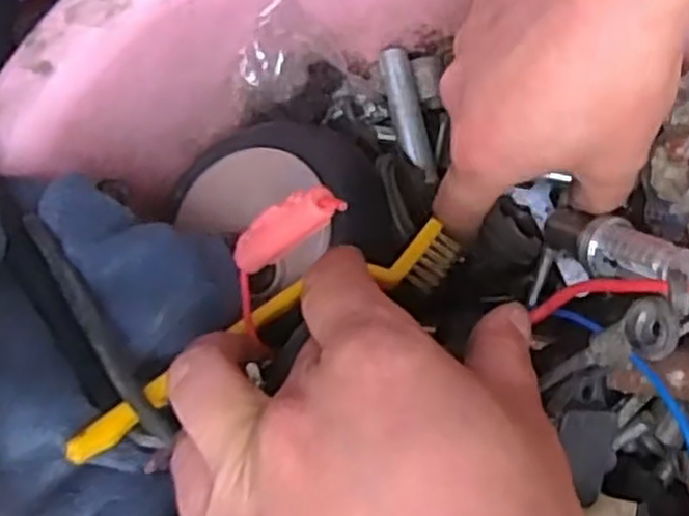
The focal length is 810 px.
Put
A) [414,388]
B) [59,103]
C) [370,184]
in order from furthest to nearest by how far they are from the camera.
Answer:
[370,184] > [59,103] > [414,388]

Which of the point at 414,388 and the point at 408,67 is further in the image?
the point at 408,67

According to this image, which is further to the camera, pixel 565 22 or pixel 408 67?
pixel 408 67

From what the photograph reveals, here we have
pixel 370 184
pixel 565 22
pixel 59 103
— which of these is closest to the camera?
pixel 565 22

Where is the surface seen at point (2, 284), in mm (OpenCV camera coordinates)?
(-101, 6, 273)

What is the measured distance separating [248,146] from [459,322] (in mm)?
119

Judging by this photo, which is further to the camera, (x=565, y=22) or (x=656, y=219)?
(x=656, y=219)

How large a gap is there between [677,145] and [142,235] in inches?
8.27

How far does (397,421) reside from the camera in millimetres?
189

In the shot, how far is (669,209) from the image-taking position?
32.1 cm

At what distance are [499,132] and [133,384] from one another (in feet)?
0.453

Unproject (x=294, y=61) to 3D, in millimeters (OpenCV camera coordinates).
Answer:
(-20, -84, 347)

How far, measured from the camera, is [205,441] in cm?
22.2

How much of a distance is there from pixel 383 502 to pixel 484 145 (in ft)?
0.454

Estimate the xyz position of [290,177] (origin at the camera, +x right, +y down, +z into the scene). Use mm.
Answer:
(-20, -33, 331)

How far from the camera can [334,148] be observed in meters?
0.343

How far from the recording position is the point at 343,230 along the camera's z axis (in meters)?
0.319

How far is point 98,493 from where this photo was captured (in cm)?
26.7

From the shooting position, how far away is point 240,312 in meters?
0.284

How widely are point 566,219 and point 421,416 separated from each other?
0.167m

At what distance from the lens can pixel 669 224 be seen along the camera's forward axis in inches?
12.61

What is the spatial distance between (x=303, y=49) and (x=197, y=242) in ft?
0.339

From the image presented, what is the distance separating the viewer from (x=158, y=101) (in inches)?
13.21
